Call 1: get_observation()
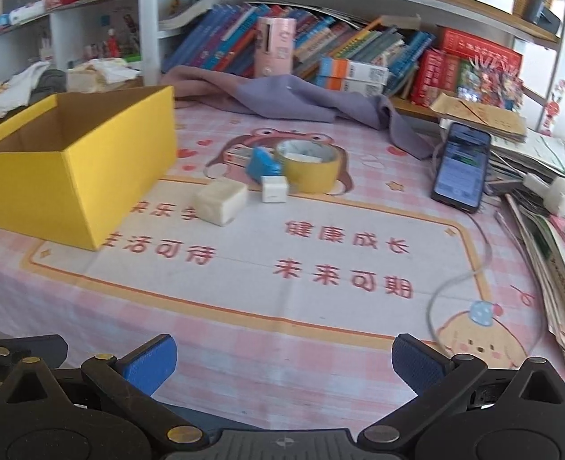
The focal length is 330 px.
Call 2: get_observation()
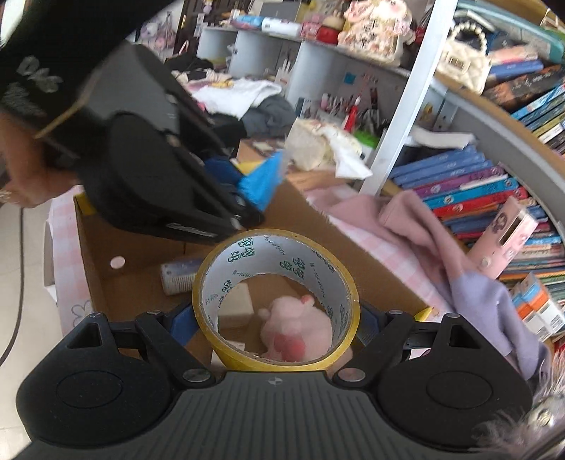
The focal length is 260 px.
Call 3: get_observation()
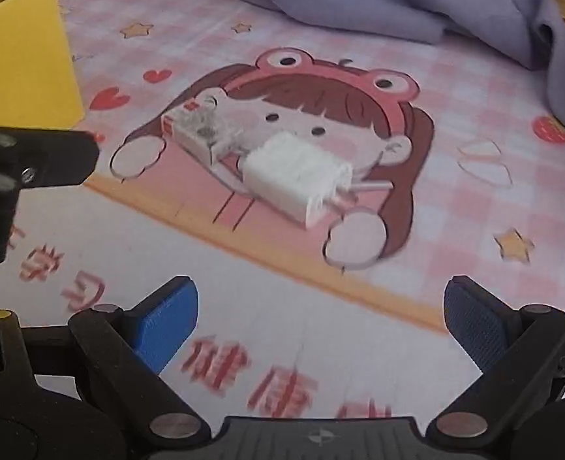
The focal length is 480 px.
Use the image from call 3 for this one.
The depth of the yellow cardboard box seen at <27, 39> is 27.2 cm.
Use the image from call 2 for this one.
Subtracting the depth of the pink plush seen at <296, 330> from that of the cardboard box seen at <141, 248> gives 6.2 cm.
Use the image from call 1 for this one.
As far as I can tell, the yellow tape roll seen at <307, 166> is 40.6 cm from the camera.
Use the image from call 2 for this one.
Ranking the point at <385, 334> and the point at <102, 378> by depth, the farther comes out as the point at <385, 334>.
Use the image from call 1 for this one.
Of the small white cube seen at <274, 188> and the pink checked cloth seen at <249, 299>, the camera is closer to the pink checked cloth.
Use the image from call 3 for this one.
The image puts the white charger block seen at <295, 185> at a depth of 27.2 cm.
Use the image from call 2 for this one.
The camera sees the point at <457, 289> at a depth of 34.3 cm.
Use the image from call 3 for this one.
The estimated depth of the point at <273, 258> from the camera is 26.9 cm.
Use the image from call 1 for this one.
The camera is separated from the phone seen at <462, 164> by 45.0 cm.
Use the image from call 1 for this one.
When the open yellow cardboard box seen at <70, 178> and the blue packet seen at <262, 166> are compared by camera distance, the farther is the blue packet.
